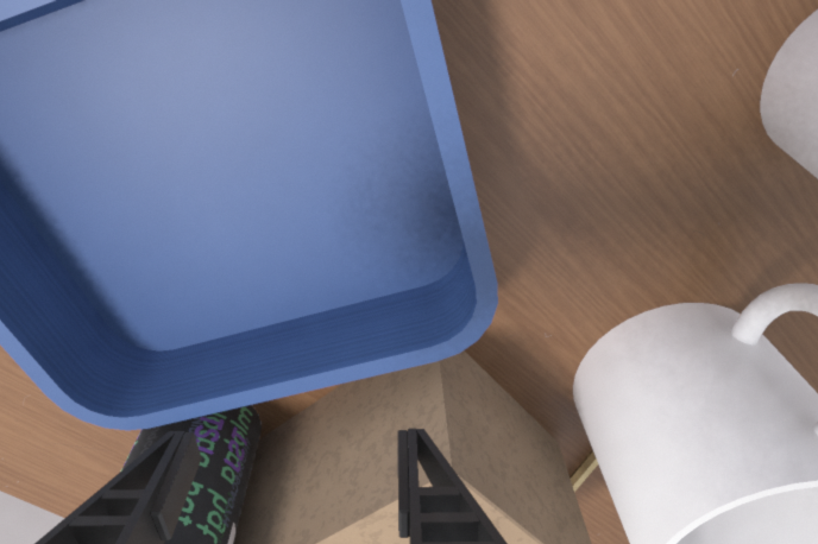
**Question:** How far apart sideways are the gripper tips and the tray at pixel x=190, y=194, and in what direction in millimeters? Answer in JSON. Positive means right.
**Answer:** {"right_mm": -56}

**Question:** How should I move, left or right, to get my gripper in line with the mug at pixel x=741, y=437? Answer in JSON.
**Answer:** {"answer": "right"}

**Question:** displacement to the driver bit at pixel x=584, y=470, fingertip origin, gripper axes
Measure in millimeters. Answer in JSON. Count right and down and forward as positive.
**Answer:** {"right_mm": 122, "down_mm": 148, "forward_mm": 115}

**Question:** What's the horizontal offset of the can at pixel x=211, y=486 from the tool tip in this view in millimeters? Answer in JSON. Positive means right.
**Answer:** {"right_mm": -53}

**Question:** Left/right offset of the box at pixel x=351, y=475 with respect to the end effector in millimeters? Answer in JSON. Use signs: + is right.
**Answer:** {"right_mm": 4}

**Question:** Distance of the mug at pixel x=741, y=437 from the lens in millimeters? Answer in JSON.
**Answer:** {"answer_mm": 179}

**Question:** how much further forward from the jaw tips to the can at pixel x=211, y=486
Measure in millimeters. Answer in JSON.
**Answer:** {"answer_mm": 61}

